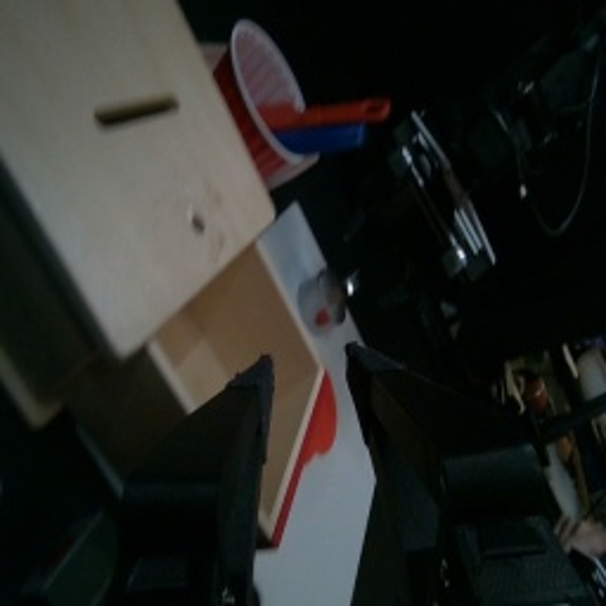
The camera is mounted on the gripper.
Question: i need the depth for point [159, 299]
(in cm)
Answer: The depth is 19.7 centimetres.

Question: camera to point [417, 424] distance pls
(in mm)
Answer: 82 millimetres from the camera.

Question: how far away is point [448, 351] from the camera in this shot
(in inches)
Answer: Looks like 31.0 inches.

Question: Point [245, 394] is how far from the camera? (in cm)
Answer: 11.4 centimetres or so.

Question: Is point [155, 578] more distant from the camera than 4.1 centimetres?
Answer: yes

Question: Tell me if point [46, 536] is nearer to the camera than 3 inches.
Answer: no

